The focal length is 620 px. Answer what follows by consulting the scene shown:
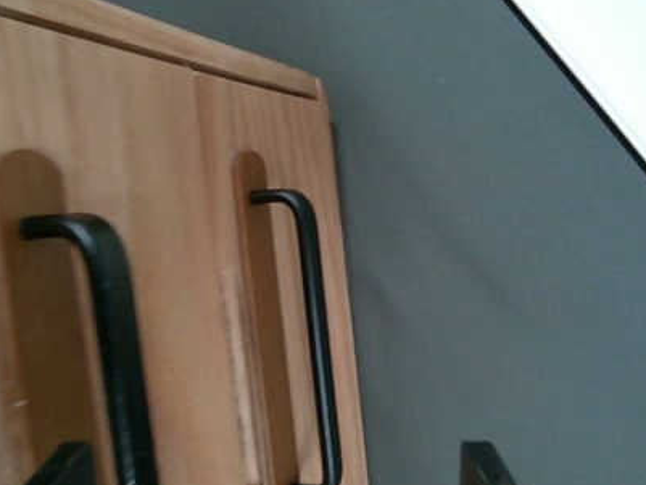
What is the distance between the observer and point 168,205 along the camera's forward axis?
0.259 meters

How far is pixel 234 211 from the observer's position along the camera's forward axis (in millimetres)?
309

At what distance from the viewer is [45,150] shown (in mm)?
201

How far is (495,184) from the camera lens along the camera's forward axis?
15.97 inches

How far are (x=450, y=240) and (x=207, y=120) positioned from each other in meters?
0.199

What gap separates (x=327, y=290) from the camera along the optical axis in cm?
41.8

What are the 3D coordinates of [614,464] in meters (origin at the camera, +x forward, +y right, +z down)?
(0.395, 0.185, 0.141)

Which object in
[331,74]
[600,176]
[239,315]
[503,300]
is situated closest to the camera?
[239,315]

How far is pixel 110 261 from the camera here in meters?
0.177

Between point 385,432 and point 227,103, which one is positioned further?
point 385,432

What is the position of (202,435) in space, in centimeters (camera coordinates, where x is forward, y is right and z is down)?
(27.1, -5.3, 8.5)

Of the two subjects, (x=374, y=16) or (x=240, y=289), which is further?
(x=374, y=16)

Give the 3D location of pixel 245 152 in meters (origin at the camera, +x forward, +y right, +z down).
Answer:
(0.322, -0.040, -0.047)

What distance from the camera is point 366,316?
0.453 metres

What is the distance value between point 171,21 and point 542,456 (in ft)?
1.384

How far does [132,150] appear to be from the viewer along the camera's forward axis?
241 millimetres

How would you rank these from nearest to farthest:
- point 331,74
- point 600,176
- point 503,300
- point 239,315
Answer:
point 239,315 < point 600,176 < point 503,300 < point 331,74

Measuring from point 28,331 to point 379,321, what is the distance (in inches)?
11.58

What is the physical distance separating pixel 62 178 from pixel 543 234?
0.978 feet

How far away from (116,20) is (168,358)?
13.7 cm

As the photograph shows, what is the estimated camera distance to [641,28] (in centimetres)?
36.2

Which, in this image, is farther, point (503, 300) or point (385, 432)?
point (385, 432)

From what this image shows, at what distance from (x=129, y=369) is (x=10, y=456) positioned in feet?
0.143
